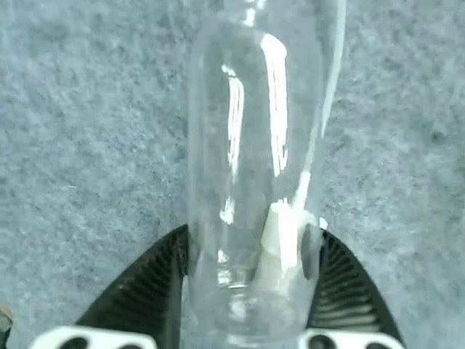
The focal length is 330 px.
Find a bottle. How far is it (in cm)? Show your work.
Location: (264, 72)
Edges: (189, 163), (320, 176)
Size in pixels = √((320 − 189)² + (176 − 163)²) = 132 px
Real size ≈ 5.3 cm
Depth = focal length × real size ÷ size in pixels = 330 × 5.3 ÷ 132 = 13.2 cm
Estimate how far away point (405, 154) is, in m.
0.136
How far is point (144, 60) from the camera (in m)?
0.130
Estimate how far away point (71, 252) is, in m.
0.145
